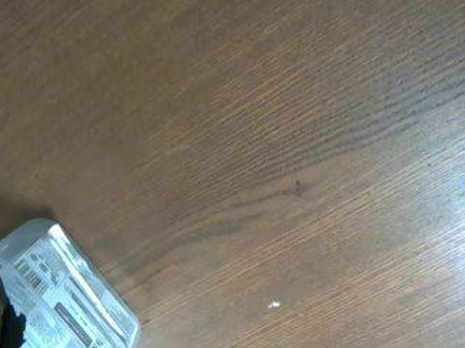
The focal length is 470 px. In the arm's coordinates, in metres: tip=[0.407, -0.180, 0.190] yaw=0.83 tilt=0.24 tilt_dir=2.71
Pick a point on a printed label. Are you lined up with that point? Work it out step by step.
Printed label: at (70, 300)
Where the gripper would land: (256, 120)
Error right in the picture ~ -0.106 m
Error up in the picture ~ -0.101 m
Picture right, in the arm's axes = (cos(yaw), sin(yaw)) = (cos(0.83), sin(0.83)) = (0.675, 0.738)
Picture up, in the arm's axes = (-sin(yaw), cos(yaw)) = (-0.738, 0.675)
Move = error right * picture right + error up * picture up = -0.106 * (0.675, 0.738) + (-0.101) * (-0.738, 0.675) = (0.003, -0.146) m
Goal = tip + move = (0.407, -0.180) + (0.003, -0.146) = (0.410, -0.326) m
Distance to move = sqrt(0.003**2 + (-0.146)**2) = 0.146 m
Lined up (within 0.02 m)? 0.146 >= 0.02, so no
